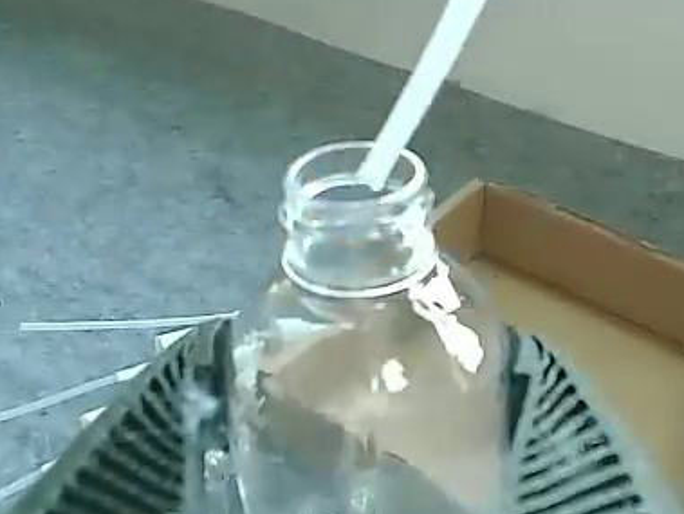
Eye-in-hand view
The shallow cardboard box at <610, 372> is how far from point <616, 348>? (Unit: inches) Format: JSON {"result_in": 0.6}
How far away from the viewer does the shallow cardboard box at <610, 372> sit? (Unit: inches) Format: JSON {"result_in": 13.2}
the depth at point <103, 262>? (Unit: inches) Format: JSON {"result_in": 15.1}
